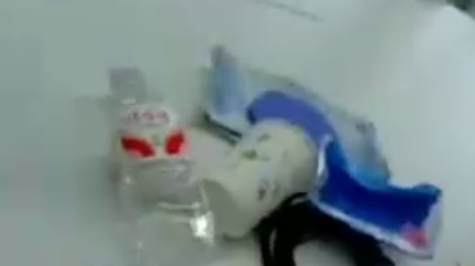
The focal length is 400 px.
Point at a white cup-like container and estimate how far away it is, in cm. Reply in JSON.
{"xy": [266, 166], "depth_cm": 28.7}
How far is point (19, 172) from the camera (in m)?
0.24
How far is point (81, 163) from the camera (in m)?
0.28
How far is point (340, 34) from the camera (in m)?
0.70
